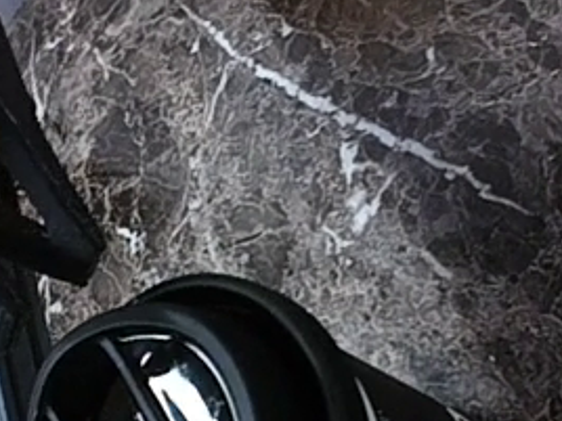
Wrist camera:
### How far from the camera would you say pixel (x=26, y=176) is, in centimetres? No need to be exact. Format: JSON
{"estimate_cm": 17}

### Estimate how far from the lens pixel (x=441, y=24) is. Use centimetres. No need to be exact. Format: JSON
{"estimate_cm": 30}

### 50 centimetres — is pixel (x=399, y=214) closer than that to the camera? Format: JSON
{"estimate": true}

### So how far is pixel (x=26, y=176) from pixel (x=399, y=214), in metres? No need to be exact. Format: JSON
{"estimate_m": 0.15}

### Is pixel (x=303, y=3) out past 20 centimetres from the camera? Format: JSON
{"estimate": true}

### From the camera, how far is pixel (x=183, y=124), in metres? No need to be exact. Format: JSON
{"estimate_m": 0.39}

